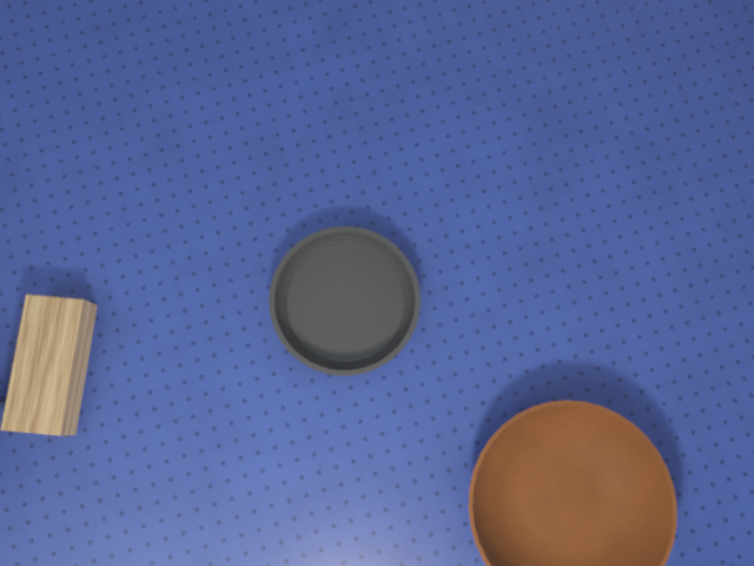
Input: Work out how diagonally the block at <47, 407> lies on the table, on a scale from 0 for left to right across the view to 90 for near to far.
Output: 85 deg
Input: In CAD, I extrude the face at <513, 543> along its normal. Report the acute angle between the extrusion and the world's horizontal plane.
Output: 55 deg
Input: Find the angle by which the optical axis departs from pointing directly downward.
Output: 11 deg
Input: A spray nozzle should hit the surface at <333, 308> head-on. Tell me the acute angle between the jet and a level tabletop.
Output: 90 deg
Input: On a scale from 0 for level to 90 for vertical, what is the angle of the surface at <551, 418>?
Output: 54 deg
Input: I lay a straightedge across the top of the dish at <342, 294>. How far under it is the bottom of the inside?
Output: 0.7 in
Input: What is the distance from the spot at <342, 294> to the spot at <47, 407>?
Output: 9.3 in
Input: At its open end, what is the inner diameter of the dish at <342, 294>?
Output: 4.3 in
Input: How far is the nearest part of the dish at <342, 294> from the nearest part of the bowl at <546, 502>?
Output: 3.7 in
